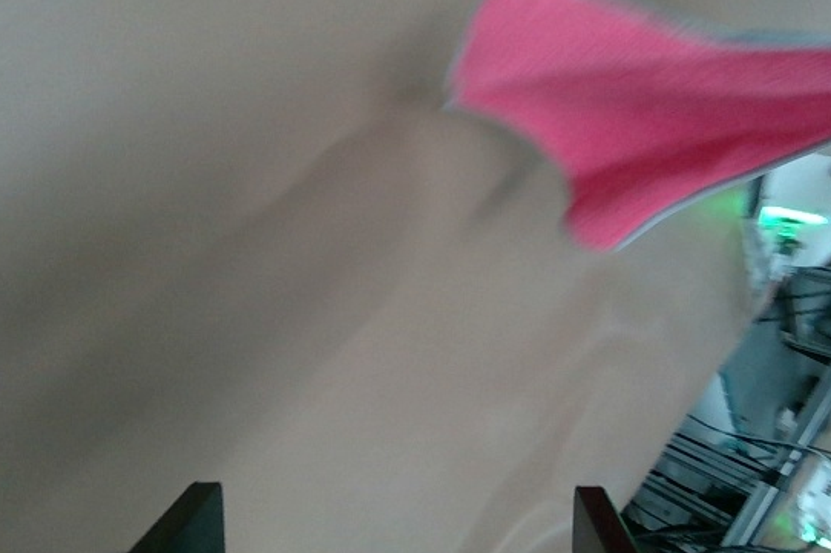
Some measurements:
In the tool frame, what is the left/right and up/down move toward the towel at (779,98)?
Right: 200 mm; up: 145 mm

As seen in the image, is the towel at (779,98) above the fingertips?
Yes

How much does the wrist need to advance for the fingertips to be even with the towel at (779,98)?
Approx. 177 mm

